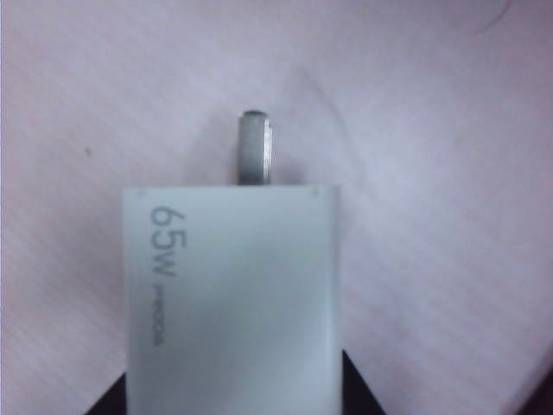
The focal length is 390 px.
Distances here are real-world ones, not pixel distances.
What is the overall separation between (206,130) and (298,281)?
0.062 m

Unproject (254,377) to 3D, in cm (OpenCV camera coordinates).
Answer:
(-0.5, 3.1, 7.2)

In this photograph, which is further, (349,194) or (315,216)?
(349,194)

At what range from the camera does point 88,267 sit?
0.120 m

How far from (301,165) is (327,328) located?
5.4cm

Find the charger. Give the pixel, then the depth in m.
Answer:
(232, 303), 0.071 m

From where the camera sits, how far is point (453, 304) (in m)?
0.113

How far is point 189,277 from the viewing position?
70 millimetres

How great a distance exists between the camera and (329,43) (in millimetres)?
112

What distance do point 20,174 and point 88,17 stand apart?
51 millimetres

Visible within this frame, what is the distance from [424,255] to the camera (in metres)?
0.113

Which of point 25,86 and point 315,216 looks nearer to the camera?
point 315,216

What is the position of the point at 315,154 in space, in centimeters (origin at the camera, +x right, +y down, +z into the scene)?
(1.0, -1.5, 11.4)

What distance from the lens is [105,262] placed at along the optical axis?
120mm

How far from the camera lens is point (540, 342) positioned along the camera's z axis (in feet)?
0.362

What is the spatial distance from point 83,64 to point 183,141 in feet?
0.124

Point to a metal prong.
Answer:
[257, 146]

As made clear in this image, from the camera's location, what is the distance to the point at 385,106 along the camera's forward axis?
4.39 inches
